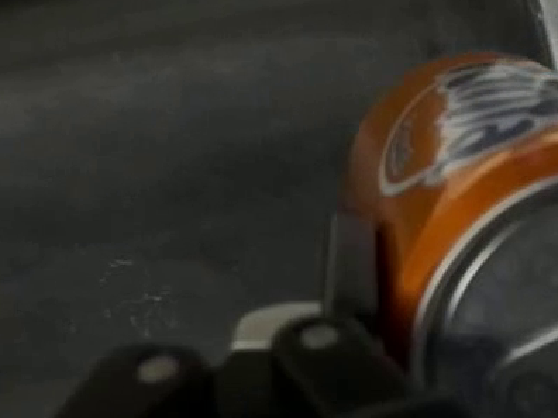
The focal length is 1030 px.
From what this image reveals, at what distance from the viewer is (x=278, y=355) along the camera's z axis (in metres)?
0.121

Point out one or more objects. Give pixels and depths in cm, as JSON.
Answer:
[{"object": "can", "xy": [430, 152], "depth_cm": 16.5}]

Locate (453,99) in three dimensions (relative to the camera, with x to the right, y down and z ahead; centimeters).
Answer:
(3.1, -2.0, 18.1)

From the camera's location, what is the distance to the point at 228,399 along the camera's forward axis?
0.396 ft

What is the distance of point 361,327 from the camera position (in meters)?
0.128

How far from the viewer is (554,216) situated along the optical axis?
13.9 cm

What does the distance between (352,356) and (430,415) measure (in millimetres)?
21

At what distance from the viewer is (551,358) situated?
0.143m

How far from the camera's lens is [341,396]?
11.1 cm

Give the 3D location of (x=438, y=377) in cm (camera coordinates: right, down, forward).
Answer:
(2.2, 2.3, 14.2)

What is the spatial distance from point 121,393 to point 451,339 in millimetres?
49

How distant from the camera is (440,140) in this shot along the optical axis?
0.547 feet

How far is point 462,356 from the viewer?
14.2 centimetres
